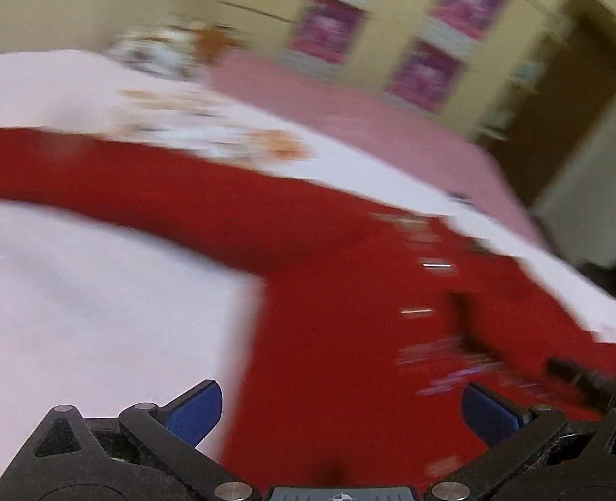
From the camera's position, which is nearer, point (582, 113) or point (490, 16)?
point (490, 16)

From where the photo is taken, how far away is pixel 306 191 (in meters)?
0.374

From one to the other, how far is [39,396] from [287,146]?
38.8 centimetres

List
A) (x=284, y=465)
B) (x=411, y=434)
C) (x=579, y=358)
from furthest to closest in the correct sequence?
(x=579, y=358) → (x=411, y=434) → (x=284, y=465)

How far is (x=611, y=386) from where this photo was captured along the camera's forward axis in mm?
184

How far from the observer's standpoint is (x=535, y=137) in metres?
2.947

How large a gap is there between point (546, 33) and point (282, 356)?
3.449 meters

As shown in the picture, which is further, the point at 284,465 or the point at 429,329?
the point at 429,329

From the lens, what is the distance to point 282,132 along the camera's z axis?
483mm

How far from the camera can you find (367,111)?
165.9cm

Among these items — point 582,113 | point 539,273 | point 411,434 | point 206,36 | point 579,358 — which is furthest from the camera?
point 582,113

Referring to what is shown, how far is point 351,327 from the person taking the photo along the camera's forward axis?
0.848 ft

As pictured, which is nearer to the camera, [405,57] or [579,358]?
[579,358]

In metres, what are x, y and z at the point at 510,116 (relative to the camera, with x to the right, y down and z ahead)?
(1.776, -1.270, 2.886)

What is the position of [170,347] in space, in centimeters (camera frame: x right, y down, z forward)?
(-7.9, 5.3, 20.0)

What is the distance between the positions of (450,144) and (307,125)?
2.878ft

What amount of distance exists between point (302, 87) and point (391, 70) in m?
0.992

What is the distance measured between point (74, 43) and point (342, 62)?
1.866 meters

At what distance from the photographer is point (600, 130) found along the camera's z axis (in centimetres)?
270.7

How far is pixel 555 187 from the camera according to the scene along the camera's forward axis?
10.583 ft

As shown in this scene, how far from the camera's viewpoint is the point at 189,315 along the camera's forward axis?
0.221 meters

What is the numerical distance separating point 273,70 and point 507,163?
8.024 feet

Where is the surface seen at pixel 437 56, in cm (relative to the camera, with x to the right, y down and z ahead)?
(87.2, -140.7, 230.1)
